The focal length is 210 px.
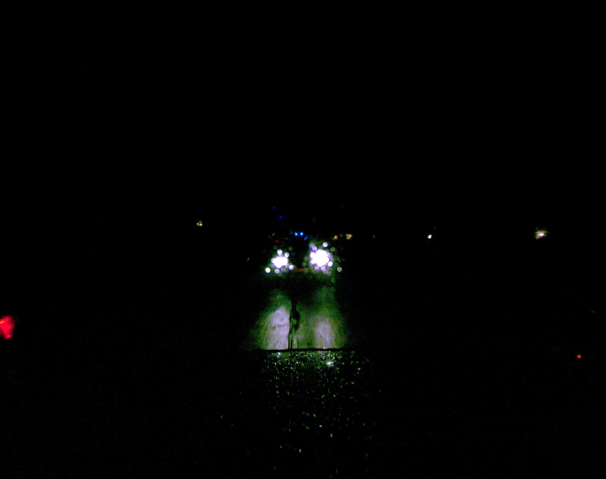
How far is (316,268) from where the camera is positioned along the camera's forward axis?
7.89 metres

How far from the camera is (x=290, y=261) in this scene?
24.3ft

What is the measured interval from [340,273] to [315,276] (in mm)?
2831

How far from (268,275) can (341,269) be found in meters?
3.86

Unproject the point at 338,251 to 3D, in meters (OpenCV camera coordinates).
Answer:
(4.18, 1.17, 26.03)

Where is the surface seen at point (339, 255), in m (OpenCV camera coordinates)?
(3.25, 1.29, 19.67)

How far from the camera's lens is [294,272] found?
7079 mm

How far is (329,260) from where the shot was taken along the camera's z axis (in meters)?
16.1

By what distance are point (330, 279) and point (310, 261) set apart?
5.32ft

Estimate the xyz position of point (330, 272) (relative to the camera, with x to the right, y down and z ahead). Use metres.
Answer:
(1.24, 1.48, 10.25)

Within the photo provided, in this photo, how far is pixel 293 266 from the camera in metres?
7.42

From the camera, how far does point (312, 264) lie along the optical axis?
735cm

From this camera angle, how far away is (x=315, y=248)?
9108 millimetres

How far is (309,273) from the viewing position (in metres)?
7.30

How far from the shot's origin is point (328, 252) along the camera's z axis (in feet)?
82.1
